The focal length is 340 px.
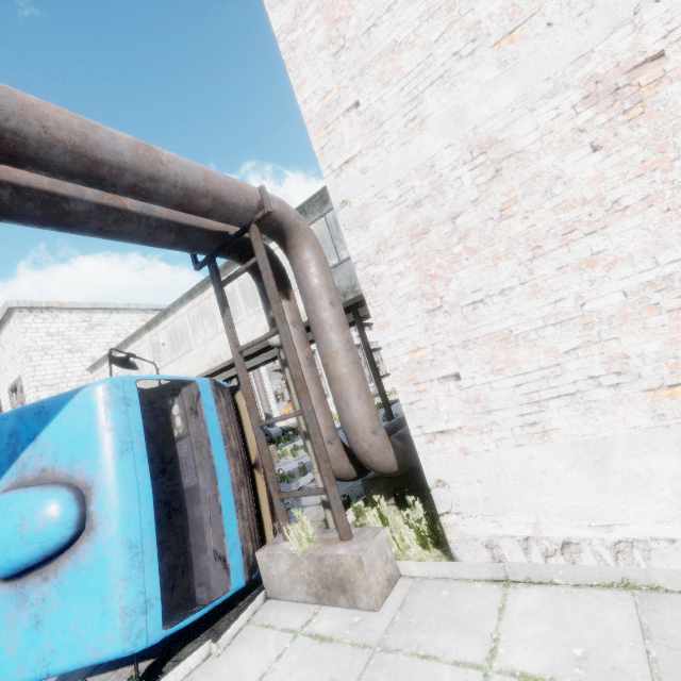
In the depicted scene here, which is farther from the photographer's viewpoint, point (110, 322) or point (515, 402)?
point (110, 322)

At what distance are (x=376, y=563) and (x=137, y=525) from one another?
2598 mm

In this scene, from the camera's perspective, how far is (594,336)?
303 cm

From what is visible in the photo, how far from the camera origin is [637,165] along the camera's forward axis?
2.80 metres

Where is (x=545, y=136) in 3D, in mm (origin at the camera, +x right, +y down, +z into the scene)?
(1889, -1879, 3141)

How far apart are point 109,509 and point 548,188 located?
538 centimetres

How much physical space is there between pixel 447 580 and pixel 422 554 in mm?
662

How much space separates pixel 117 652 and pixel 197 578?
1168mm

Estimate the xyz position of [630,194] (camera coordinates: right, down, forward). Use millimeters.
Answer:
(2415, -1219, 2836)

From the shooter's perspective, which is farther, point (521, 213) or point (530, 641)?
point (521, 213)

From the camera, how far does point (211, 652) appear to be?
372 centimetres

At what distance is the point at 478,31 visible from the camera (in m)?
3.39

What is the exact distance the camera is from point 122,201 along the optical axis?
3.91m

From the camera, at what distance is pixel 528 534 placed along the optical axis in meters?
3.43

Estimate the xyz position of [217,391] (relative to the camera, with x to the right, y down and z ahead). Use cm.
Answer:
(-194, 80, 537)

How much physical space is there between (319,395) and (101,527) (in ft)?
10.1

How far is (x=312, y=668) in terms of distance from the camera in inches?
122

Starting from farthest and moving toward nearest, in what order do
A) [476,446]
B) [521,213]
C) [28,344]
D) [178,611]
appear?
[28,344] → [178,611] → [476,446] → [521,213]

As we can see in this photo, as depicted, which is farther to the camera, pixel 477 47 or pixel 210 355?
pixel 210 355

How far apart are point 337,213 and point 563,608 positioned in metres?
4.63

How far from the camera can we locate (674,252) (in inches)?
107

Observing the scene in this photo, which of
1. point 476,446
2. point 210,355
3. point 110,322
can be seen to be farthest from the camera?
point 110,322

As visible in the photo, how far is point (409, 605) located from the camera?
3.49 m
